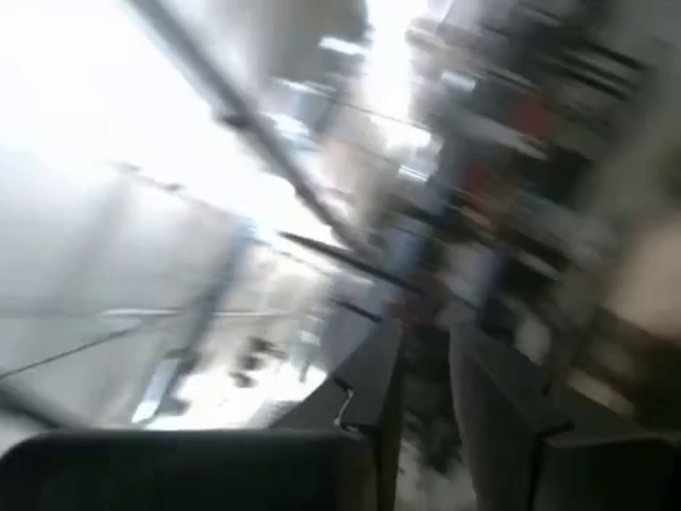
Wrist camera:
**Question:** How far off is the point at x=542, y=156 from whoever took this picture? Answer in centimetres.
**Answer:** 343 centimetres

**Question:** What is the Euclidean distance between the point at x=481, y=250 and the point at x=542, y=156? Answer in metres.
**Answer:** 2.51 metres

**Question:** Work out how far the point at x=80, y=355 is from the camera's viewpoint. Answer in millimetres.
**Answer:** 3446 millimetres

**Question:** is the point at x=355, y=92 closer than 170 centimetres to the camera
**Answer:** no

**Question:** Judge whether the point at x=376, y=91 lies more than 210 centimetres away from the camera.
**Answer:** yes

